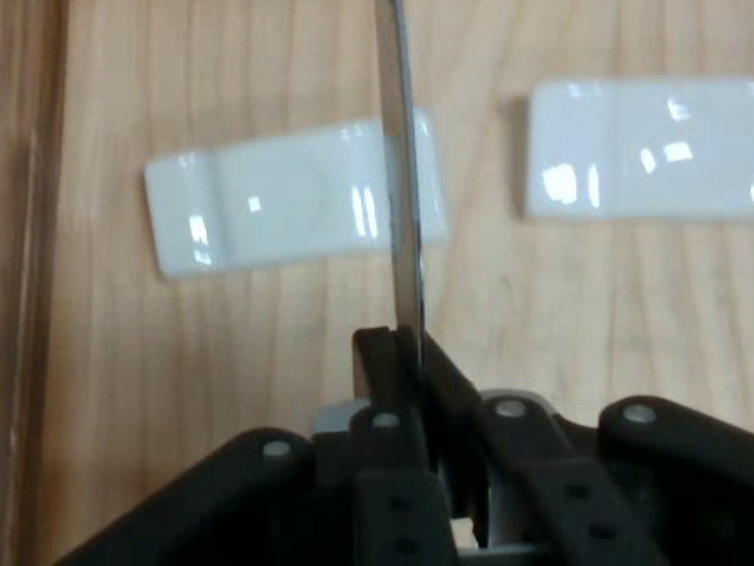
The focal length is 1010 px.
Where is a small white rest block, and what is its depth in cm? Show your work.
Pixel: (618, 148)
Edges: (652, 79), (652, 215)
Size in the image = 215 - 79 = 136 px
Actual size: about 4.3 cm
Depth = focal length * actual size / size in the image = 1010 * 4.3 / 136 = 31.9 cm
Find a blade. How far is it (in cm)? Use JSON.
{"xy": [410, 303], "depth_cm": 18.1}
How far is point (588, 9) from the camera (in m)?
0.348
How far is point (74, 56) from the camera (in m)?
0.390
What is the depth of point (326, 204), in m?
0.346
